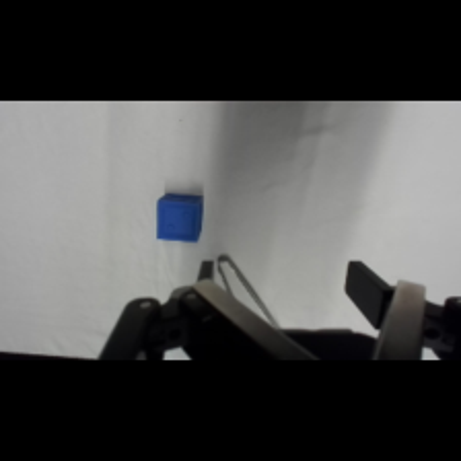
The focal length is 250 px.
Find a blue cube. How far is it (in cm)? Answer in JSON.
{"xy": [180, 219], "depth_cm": 34.0}
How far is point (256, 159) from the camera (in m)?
0.36
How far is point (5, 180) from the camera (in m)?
0.36
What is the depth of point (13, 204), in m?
0.37
